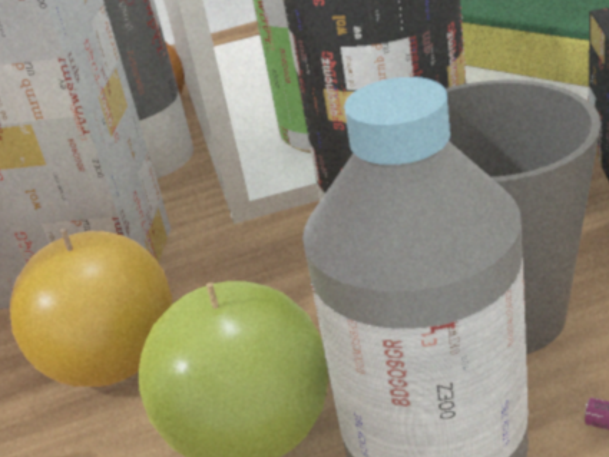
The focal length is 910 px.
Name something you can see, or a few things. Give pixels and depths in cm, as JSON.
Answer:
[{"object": "bottle", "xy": [420, 307], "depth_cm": 26.8}]

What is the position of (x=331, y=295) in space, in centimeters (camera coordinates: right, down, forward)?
(0.8, 2.1, 28.2)

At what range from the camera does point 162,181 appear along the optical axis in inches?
21.81

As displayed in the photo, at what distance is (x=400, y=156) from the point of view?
0.26 m

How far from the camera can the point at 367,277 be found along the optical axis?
0.27 m

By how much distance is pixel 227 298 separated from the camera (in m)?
0.33

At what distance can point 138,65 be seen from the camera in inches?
20.49

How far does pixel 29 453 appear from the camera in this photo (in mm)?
378

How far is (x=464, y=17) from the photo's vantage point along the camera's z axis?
0.57 meters

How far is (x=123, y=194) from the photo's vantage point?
1.437 feet

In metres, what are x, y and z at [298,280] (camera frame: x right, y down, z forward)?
(-0.003, 0.025, 0.448)
